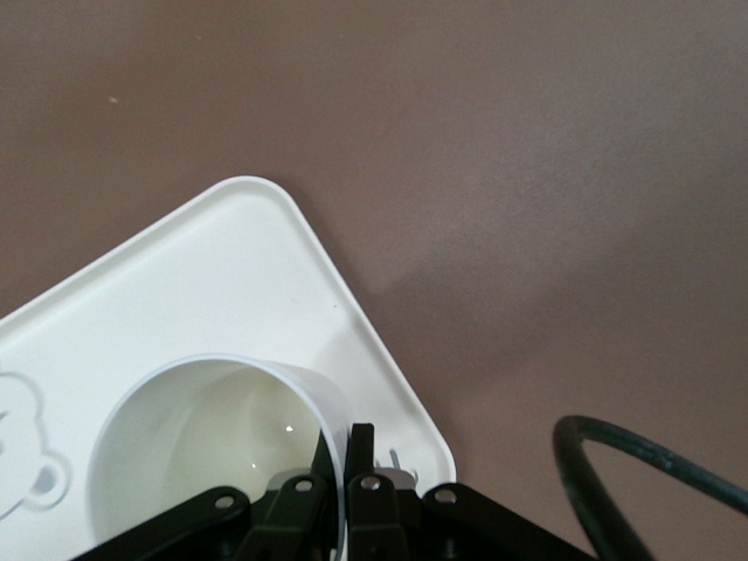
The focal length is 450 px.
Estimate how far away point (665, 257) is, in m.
0.258
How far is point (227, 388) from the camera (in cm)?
20.1
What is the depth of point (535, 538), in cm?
9.4
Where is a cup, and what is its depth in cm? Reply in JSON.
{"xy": [208, 421], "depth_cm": 19.4}
